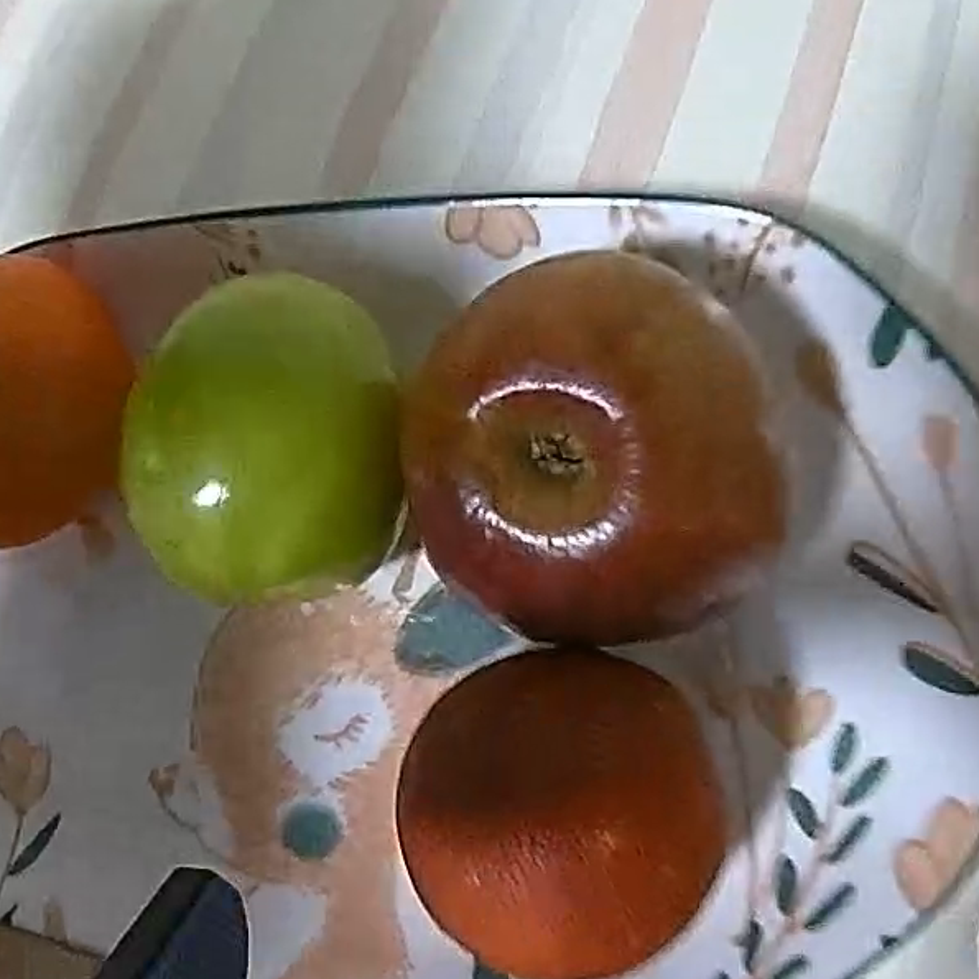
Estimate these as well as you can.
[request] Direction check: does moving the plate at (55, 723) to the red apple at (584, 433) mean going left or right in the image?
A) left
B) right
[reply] B
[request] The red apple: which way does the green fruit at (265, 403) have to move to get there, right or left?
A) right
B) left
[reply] A
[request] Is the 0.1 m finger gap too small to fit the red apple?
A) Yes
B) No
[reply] B
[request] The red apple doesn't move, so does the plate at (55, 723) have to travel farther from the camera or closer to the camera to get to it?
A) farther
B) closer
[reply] B
